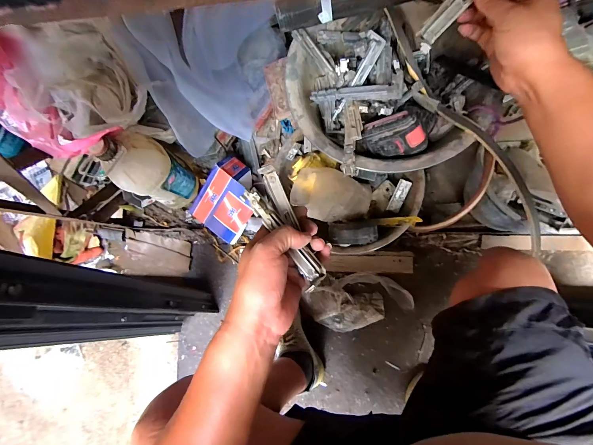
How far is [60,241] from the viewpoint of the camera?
0.95m

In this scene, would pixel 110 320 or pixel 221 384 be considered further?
pixel 110 320

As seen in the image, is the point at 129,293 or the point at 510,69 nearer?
the point at 510,69

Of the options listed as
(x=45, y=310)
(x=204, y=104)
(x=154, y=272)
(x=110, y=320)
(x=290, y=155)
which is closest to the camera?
(x=45, y=310)

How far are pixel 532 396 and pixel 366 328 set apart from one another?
1.405ft

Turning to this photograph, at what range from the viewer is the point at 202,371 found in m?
0.28

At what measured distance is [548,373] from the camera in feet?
1.34

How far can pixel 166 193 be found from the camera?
2.515ft

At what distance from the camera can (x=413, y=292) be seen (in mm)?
782

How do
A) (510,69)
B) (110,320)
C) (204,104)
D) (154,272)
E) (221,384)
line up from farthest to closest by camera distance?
1. (154,272)
2. (204,104)
3. (110,320)
4. (510,69)
5. (221,384)

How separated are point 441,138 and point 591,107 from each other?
0.843 ft

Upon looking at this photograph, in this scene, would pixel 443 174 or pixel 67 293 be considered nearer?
pixel 67 293

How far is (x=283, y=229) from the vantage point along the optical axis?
0.30 metres

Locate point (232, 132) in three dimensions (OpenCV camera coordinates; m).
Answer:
(-0.170, -0.238, 0.754)

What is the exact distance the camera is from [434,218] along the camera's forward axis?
79.9 cm

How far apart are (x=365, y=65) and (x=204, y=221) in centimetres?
56.7

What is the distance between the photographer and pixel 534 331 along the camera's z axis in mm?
438

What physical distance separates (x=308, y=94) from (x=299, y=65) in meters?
0.05

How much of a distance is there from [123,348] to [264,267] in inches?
35.17

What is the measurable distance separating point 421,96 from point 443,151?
0.12 m

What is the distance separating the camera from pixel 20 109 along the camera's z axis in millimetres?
601

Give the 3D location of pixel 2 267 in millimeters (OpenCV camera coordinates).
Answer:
(-353, 54, 342)

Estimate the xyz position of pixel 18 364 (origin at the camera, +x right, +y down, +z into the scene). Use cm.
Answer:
(-93.1, 47.5, 95.2)
